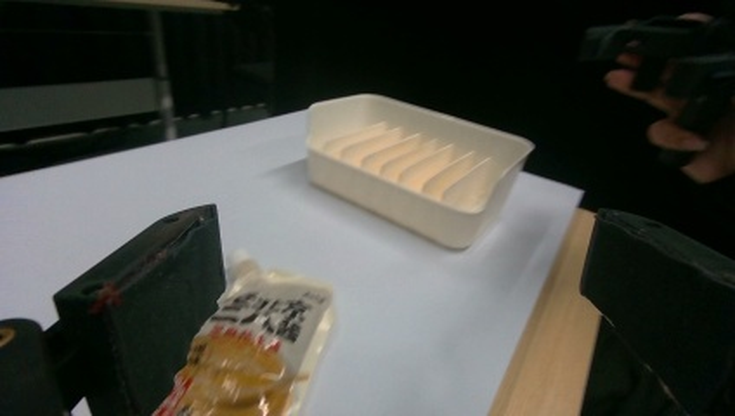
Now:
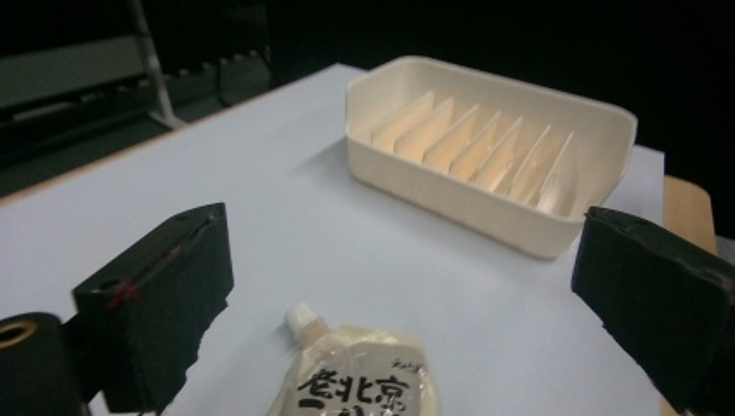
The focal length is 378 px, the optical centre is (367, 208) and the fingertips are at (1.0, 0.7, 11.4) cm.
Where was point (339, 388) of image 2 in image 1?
[256, 303]
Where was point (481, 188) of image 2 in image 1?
[403, 186]
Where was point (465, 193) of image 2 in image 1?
[391, 191]
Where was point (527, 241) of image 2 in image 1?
[439, 233]
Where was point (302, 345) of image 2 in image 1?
[235, 277]
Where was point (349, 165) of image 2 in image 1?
[308, 173]
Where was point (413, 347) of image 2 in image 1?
[324, 288]
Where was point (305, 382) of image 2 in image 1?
[231, 299]
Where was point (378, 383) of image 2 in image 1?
[288, 302]
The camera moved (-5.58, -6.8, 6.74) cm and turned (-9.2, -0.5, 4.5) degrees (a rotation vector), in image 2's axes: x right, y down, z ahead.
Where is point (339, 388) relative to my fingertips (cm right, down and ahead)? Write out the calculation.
In image 1: (256, 303)
Lens distortion: small
Corrected for the turn = (256, 303) rotated by (9.2, 0.5, -4.5) degrees = (268, 248)
Shift in y = 248 - 388 = -140 px
Pixels from centre = 248 - 208 = 40 px
Depth = (focal length * move down - pixels from centre * move ahead) / shift = (378 * (-6.8) - 40 * 6.74) / (-140) = (-2570.4 - 269.6) / (-140) = -2840 / (-140) = 20.3 cm
Right of the camera = (x - centre x) * depth / focal length = (339 - 367) * 20.3 / 378 = -1.5 cm
Down from the camera = (y - centre y) * depth / focal length = (388 - 208) * 20.3 / 378 = 9.7 cm
Offset = (right, down, depth) - fingertips = (-1.5, 9.7, 20.3) - (1.0, 0.7, 11.4) = (-2.5, 9.0, 8.9) cm
If I closed now, would that point be between the fingertips? no
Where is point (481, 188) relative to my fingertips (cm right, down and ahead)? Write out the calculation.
In image 1: (403, 186)
Lens distortion: small
Corrected for the turn = (403, 186) rotated by (9.2, 0.5, -4.5) degrees = (403, 121)
Shift in x = 403 - 481 = -78 px
Pixels from centre = 403 - 367 = 36 px
Depth = (focal length * move right - pixels from centre * move ahead) / shift = (378 * (-5.58) - 36 * 6.74) / (-78) = (-2109.24 - 242.64) / (-78) = -2351.88 / (-78) = 30.2 cm
Right of the camera = (x - centre x) * depth / focal length = (481 - 367) * 30.2 / 378 = 9.1 cm
Down from the camera = (y - centre y) * depth / focal length = (188 - 208) * 30.2 / 378 = -1.6 cm
Offset = (right, down, depth) - fingertips = (9.1, -1.6, 30.2) - (1.0, 0.7, 11.4) = (8.1, -2.3, 18.8) cm
If I closed now, would that point be between the fingertips? no
